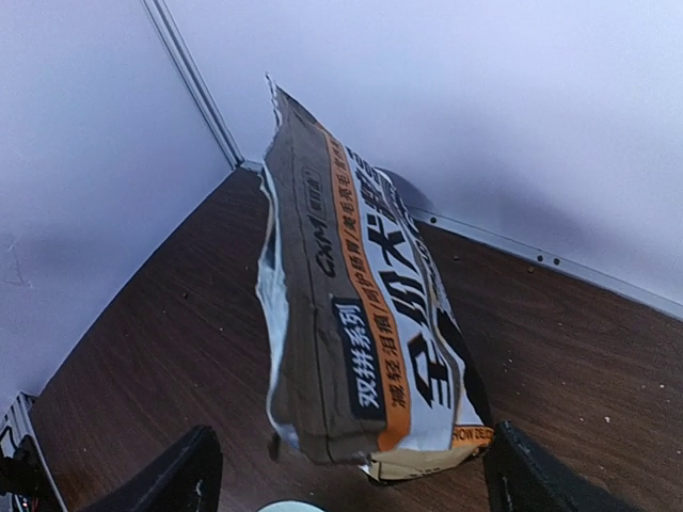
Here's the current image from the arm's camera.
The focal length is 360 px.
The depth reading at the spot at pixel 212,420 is 0.409 meters.
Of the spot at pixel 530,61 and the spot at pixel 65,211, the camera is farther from the spot at pixel 65,211.
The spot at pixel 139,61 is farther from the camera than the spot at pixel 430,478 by 0.227 meters.
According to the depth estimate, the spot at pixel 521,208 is 0.432 meters from the camera.
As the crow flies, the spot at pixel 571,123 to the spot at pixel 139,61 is 0.706 meters.
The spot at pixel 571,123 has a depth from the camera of 0.308 meters.
